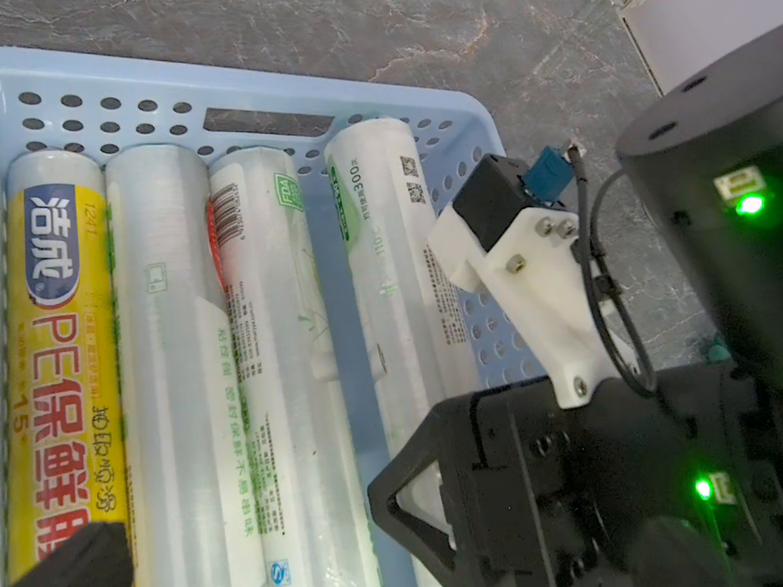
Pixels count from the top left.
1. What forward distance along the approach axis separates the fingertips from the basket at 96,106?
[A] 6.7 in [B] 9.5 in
A
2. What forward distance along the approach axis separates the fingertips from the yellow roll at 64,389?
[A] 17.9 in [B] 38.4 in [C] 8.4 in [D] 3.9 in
D
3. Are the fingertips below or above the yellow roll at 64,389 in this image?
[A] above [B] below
B
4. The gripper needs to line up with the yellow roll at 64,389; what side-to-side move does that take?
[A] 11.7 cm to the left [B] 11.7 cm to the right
A
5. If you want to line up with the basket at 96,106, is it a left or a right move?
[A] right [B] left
B
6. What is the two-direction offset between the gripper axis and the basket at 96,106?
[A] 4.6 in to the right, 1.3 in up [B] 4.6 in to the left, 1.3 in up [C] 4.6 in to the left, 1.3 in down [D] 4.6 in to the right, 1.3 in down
B
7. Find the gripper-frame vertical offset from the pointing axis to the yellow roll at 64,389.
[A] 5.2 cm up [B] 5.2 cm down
B
